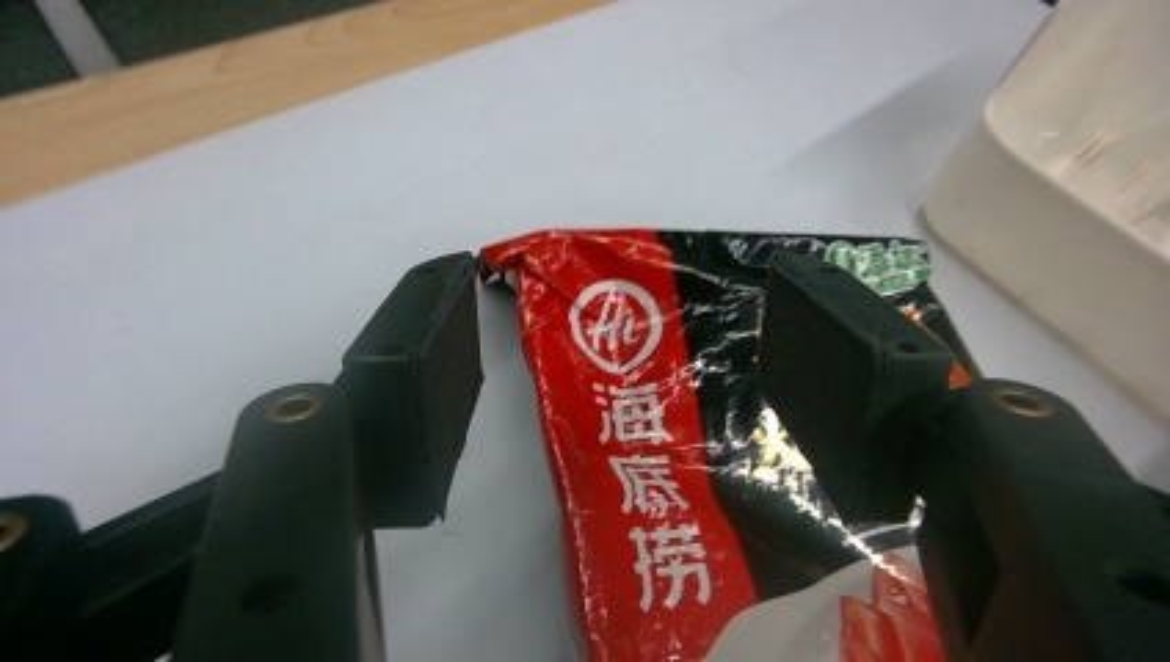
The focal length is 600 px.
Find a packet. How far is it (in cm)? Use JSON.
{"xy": [705, 530], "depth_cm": 13.7}
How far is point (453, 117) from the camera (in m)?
0.240
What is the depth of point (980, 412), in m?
0.070
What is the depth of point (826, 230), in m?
0.246
